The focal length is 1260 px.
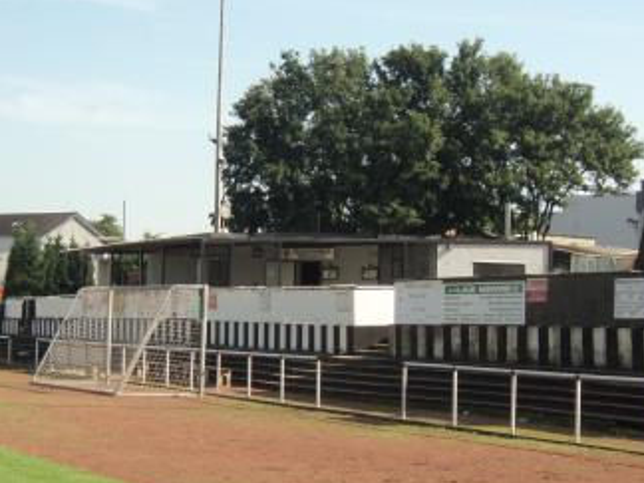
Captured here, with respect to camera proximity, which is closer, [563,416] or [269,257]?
[563,416]

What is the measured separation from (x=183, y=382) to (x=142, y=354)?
1.21 m

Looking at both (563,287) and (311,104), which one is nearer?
(563,287)

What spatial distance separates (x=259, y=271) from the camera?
41.6 meters

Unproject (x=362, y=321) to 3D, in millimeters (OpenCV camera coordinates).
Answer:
(956, 1866, 29425)

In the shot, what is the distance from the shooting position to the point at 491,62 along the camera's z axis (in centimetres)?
5368

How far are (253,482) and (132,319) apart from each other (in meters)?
17.7

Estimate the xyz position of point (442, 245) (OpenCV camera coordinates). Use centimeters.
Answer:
(346, 12, 3619)

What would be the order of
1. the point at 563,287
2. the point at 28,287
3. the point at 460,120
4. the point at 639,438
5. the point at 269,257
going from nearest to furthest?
the point at 639,438 → the point at 563,287 → the point at 269,257 → the point at 460,120 → the point at 28,287

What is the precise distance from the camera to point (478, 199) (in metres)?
51.7

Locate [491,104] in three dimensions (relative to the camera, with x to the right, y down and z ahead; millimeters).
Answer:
(6994, -5630, 52193)

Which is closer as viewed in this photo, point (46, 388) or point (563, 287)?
point (563, 287)

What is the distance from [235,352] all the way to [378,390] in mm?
4755

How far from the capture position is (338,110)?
55.5m

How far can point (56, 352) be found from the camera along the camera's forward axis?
33.4m

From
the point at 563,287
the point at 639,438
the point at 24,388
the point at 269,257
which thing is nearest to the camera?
the point at 639,438

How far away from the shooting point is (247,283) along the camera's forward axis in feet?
137

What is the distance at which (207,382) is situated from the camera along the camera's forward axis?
3089cm

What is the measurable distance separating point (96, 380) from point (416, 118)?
23.7m

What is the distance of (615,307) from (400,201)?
2915 cm

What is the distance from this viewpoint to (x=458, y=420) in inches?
862

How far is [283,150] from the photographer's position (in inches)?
2215

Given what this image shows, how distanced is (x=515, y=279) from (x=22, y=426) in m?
10.6
